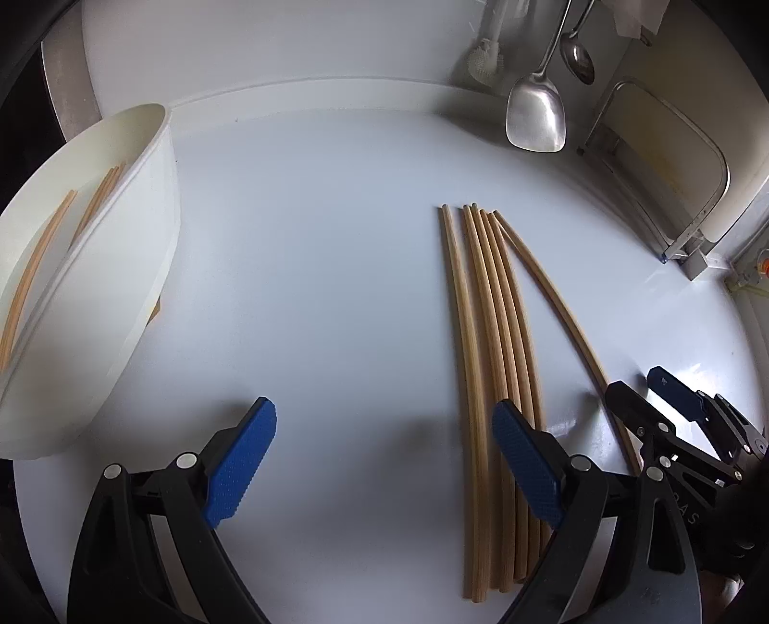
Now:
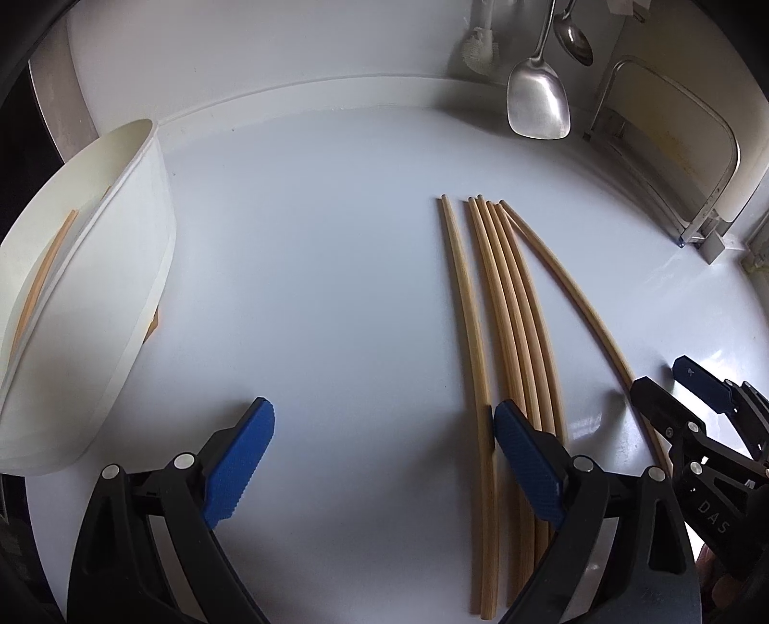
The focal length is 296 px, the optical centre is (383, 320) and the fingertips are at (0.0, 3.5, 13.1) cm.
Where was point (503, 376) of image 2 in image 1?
[490, 377]
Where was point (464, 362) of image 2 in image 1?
[458, 364]
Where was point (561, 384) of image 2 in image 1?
[541, 386]
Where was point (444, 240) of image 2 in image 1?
[443, 248]
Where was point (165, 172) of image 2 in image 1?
[174, 160]
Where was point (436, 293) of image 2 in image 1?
[434, 298]
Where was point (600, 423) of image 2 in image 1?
[574, 421]
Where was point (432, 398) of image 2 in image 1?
[428, 397]
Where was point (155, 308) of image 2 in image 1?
[156, 298]
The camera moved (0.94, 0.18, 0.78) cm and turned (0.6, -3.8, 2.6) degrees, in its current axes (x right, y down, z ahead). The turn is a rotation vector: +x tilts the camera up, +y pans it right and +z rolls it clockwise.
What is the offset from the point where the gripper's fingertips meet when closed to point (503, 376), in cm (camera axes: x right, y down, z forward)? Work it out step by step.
In image 1: (490, 377)
Lens distortion: too large to triangulate
Depth ≈ 12.7 cm
Right of the camera ≈ 5.6 cm
Down from the camera ≈ 2.6 cm
Offset = (right, down, depth) − fingertips = (5.6, 2.6, 12.7) − (0.0, 3.5, 13.1) = (5.6, -0.9, -0.4) cm
Between the fingers? no
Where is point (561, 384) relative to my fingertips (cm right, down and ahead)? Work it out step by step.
In image 1: (541, 386)
Lens distortion: too large to triangulate
Depth ≈ 12.5 cm
Right of the camera ≈ 8.8 cm
Down from the camera ≈ 3.2 cm
Offset = (right, down, depth) − fingertips = (8.8, 3.2, 12.5) − (0.0, 3.5, 13.1) = (8.8, -0.3, -0.6) cm
Between the fingers? no
